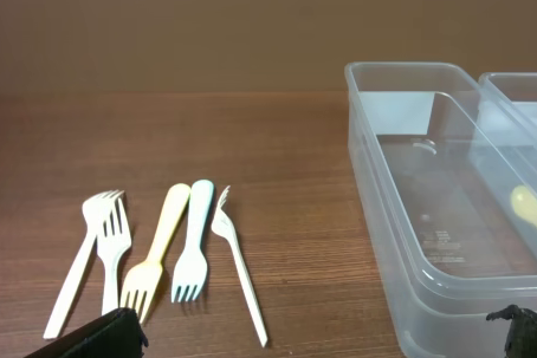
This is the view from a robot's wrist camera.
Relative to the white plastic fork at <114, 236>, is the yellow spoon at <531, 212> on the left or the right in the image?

right

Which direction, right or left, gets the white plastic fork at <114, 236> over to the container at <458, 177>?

right

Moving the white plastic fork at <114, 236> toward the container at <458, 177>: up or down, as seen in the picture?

up

